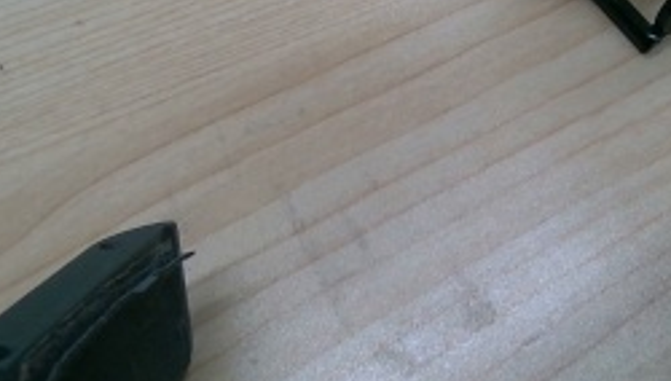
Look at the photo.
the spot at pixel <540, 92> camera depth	121 millimeters
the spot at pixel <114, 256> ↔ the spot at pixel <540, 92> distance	89 millimeters
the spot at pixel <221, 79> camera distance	132 millimeters
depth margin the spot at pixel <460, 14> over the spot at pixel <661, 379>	43 millimeters
